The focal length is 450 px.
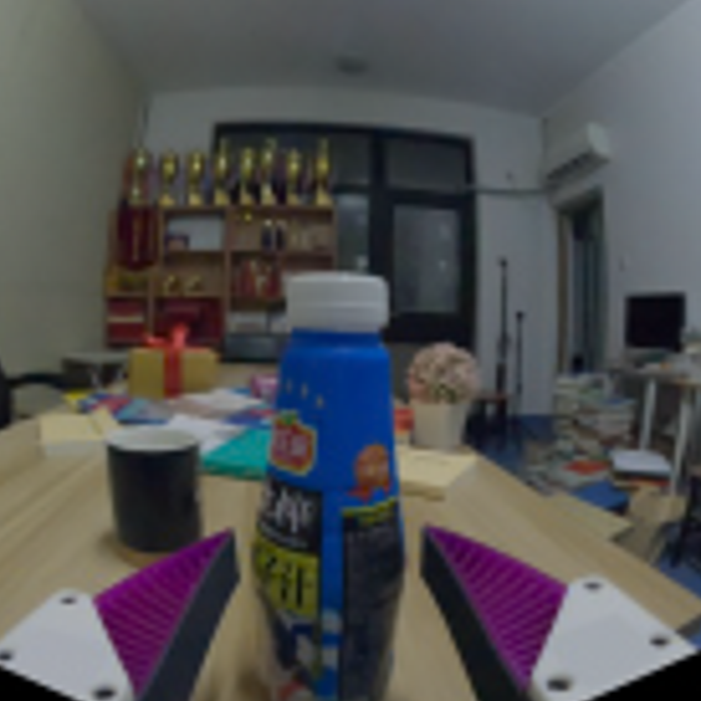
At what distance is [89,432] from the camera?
1.930 feet

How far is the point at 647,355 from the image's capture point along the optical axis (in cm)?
247.3

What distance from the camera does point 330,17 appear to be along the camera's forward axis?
246.3cm

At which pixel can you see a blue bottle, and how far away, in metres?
(330, 509), 0.151 metres

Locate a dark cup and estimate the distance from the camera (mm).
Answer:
[156, 483], 299 mm

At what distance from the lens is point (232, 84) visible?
3391 mm

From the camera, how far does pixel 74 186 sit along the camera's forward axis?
2468mm

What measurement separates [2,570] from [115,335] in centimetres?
344.2

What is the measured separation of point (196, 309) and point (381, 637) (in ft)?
11.251

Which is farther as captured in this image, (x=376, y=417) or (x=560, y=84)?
(x=560, y=84)

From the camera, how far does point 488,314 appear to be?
387.5 cm

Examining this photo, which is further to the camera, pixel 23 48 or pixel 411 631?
pixel 23 48

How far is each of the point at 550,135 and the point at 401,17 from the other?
80.01 inches

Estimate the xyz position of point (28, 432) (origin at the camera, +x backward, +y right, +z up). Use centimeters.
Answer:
(-58.9, -53.3, -13.3)

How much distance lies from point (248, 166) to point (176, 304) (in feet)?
4.127

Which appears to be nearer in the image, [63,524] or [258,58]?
[63,524]

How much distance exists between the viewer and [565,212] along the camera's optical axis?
3720mm

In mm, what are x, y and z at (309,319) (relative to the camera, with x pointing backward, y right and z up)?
(-161, -15, 11)

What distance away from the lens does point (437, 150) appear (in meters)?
3.797
